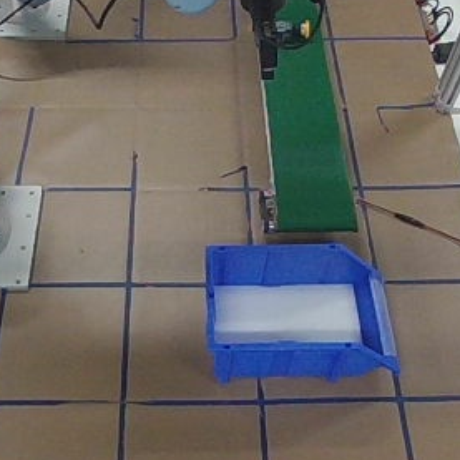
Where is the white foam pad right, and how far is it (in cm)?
(296, 311), 111.1 cm
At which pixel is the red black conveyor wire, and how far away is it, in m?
(409, 220), 1.251 m
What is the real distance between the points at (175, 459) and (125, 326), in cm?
26.7
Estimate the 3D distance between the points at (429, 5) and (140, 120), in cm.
91.0
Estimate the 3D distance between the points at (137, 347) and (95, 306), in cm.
12.0
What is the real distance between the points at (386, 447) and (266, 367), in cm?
23.6
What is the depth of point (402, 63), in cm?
148.9
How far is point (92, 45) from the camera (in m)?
1.52
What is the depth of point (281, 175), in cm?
122.1
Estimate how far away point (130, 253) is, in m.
1.22
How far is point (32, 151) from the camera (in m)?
1.35
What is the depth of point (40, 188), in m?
1.29
